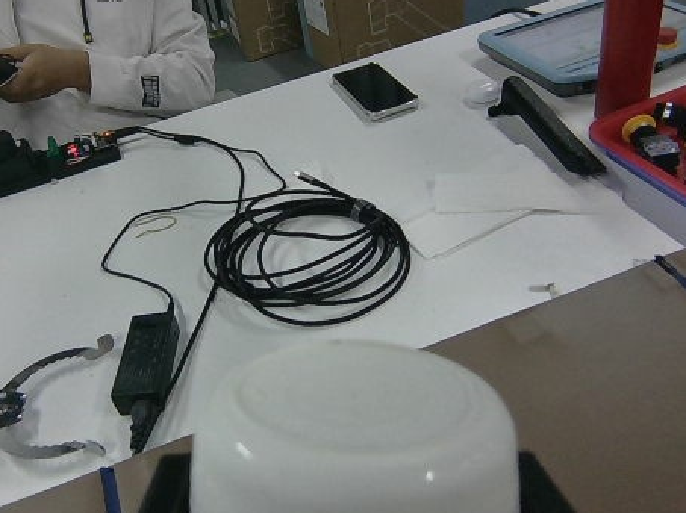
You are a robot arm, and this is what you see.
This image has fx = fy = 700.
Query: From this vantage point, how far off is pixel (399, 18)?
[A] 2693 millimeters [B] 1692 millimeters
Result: [A] 2693 millimeters
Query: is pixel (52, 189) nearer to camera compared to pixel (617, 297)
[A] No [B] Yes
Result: [A] No
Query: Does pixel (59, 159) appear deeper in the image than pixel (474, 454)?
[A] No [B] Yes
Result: [B] Yes
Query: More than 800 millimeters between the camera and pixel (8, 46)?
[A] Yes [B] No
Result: [A] Yes
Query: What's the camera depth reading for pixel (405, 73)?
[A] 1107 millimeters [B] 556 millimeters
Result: [A] 1107 millimeters
